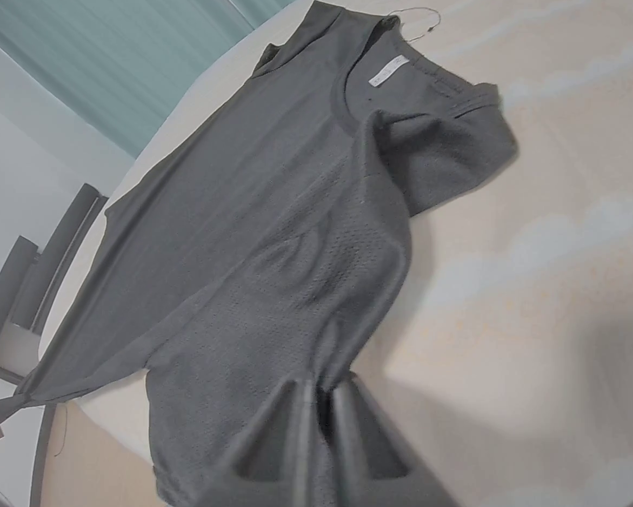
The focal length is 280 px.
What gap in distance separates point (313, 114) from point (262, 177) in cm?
6.5

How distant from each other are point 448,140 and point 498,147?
0.069 ft

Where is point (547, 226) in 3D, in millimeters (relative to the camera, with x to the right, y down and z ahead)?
(79, -7, 78)

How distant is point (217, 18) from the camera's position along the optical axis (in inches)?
47.90

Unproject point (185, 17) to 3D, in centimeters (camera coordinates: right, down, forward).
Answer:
(-77.9, -136.0, 120.5)

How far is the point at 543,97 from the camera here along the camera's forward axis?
96 mm

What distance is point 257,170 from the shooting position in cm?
20.8

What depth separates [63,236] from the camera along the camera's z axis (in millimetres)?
1622

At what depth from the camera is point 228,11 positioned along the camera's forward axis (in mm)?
1181

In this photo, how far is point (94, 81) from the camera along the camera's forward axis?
1548 mm

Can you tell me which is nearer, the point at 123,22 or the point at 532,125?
the point at 532,125

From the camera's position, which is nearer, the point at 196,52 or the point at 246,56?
the point at 246,56

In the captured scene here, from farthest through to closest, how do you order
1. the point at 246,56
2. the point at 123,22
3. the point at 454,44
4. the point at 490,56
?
the point at 123,22, the point at 246,56, the point at 454,44, the point at 490,56

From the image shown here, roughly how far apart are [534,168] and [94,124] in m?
2.92

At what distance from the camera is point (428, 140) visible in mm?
102

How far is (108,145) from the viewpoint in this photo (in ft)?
6.63

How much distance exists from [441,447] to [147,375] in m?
0.18

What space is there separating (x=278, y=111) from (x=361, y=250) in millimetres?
215

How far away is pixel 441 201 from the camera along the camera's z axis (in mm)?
108

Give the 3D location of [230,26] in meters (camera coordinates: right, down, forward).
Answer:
(-0.498, -1.288, 1.260)

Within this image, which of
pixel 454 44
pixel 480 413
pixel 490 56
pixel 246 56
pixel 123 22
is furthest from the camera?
pixel 123 22

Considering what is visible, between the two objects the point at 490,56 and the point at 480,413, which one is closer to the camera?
the point at 480,413

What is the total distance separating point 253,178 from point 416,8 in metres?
0.23
